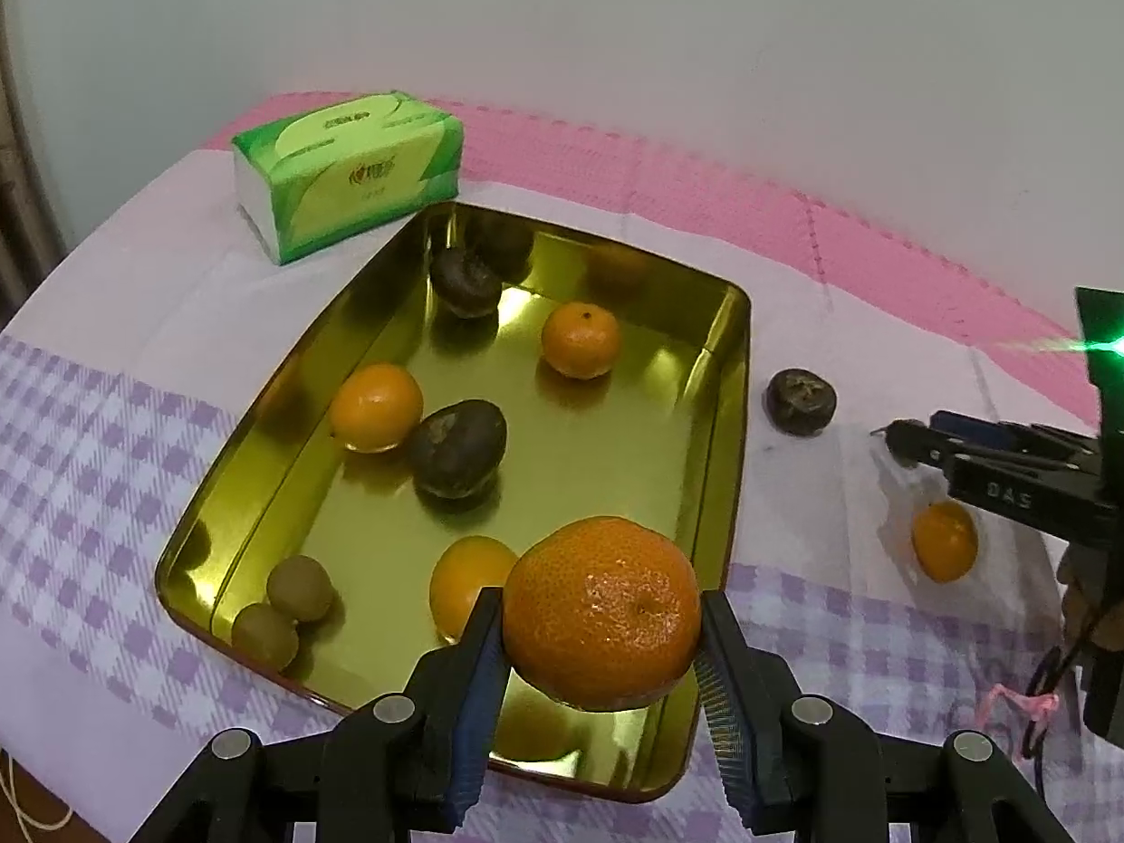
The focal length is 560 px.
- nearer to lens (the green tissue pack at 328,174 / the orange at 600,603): the orange
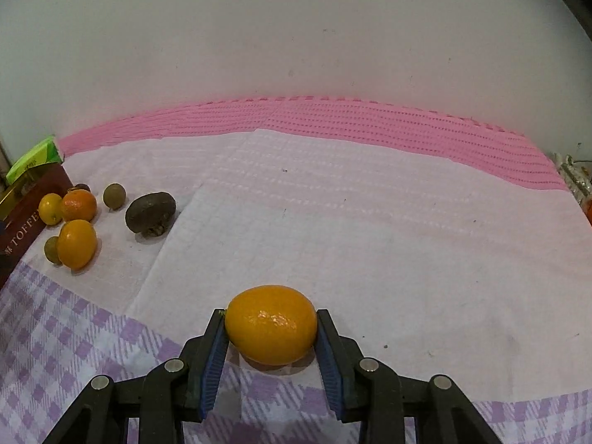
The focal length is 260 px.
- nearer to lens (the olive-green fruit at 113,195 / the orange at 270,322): the orange
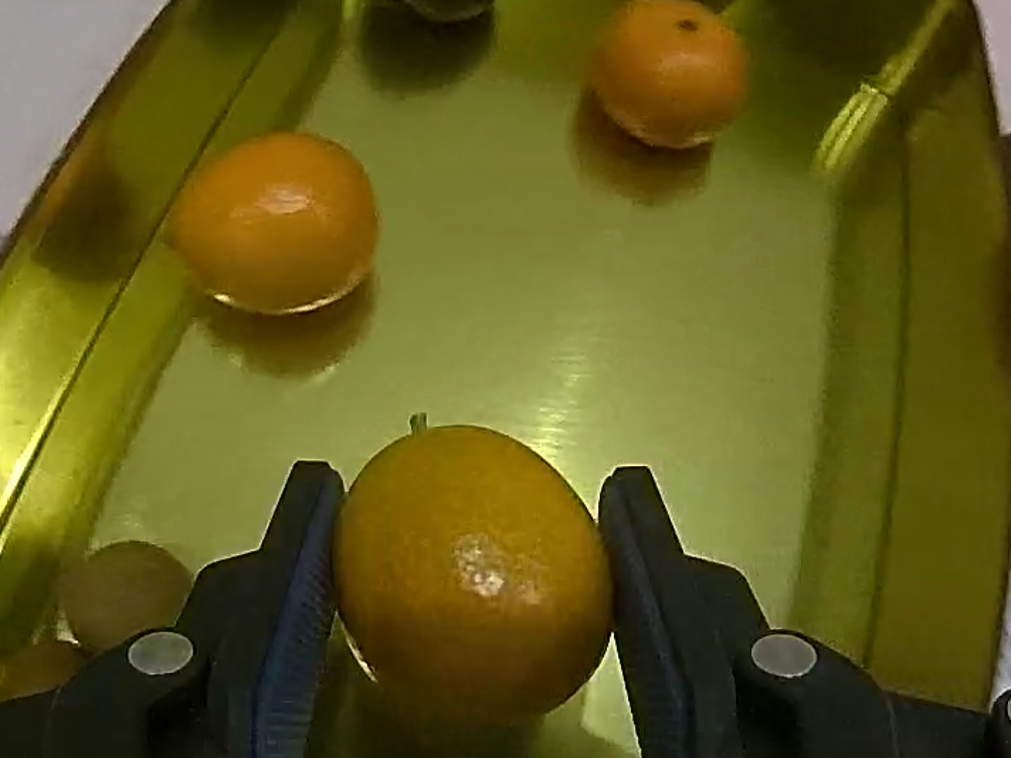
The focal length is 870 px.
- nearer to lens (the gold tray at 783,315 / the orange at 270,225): the orange
